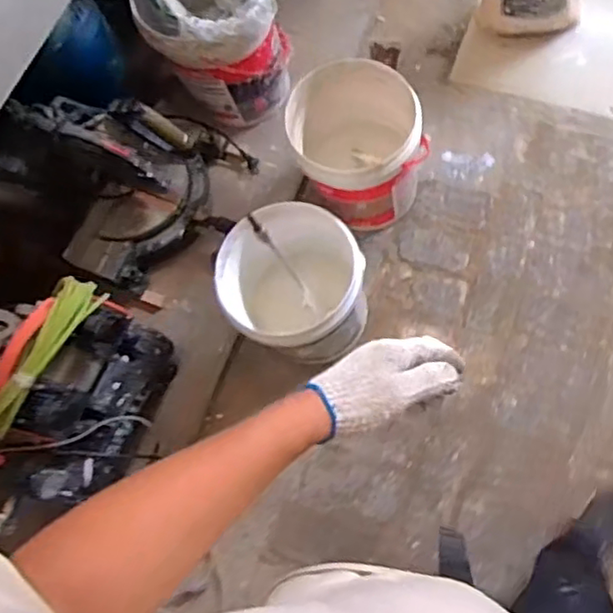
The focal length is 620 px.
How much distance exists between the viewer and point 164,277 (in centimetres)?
176.1

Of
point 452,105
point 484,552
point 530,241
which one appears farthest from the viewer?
point 452,105

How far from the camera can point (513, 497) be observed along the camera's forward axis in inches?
57.11

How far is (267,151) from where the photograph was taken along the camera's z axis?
6.054 feet

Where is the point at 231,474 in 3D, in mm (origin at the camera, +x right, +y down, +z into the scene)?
(-53, 129, 513)

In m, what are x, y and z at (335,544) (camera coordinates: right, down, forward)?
(0.083, 0.562, 1.528)

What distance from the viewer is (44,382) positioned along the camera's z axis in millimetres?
1261

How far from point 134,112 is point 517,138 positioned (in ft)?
3.47

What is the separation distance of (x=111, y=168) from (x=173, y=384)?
2.030 ft

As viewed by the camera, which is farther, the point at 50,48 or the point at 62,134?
the point at 50,48

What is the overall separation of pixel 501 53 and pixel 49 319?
146.7cm

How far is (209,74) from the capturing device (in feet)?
5.28

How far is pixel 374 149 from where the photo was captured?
1665mm

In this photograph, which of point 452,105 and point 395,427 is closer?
point 395,427

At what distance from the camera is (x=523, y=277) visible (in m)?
1.62

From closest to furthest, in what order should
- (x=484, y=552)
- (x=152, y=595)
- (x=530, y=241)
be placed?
(x=152, y=595)
(x=484, y=552)
(x=530, y=241)

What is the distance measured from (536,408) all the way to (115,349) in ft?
3.25

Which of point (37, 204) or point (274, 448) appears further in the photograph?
point (37, 204)

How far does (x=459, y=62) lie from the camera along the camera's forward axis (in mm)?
1898

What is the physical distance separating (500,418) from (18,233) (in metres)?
1.32

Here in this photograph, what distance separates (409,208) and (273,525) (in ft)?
2.97

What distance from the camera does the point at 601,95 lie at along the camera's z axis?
1745 mm

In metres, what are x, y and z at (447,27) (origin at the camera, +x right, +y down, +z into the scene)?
(0.480, -0.951, 1.992)
